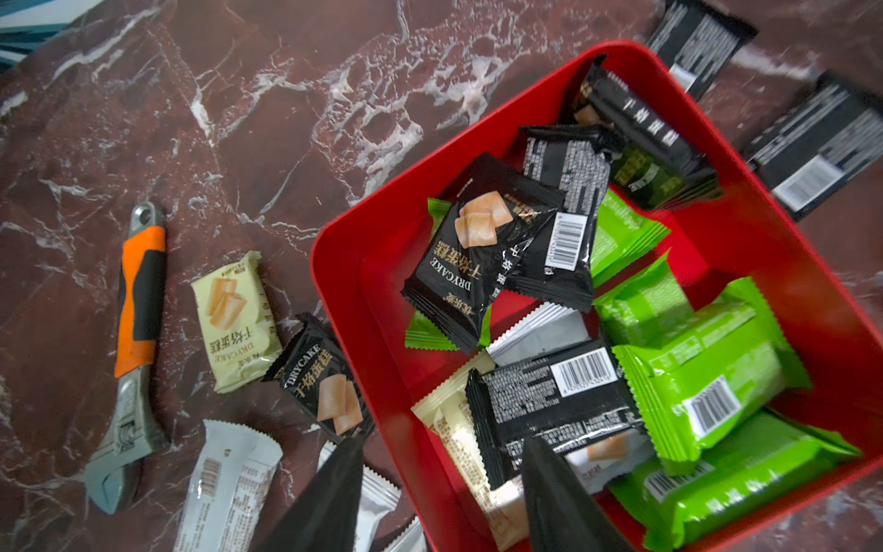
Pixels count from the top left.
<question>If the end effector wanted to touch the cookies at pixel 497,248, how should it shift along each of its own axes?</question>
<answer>right 30mm, up 27mm and forward 86mm</answer>
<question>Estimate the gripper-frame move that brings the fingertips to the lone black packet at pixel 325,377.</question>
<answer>left 69mm, down 48mm and forward 79mm</answer>
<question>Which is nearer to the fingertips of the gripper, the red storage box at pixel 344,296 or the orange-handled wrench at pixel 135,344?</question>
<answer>the red storage box</answer>
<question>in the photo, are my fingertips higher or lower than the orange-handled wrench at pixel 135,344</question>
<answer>lower</answer>
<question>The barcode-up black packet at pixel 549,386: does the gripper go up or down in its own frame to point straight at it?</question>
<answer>down</answer>
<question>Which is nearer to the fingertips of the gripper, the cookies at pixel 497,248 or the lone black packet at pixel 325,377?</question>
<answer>the cookies</answer>
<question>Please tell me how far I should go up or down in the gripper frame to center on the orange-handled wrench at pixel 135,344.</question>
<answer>down 51mm</answer>
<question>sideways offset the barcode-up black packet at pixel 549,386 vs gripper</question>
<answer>right 54mm</answer>
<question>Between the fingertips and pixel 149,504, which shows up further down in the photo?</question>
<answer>pixel 149,504</answer>
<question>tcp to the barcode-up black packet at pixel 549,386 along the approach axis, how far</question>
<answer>51mm</answer>
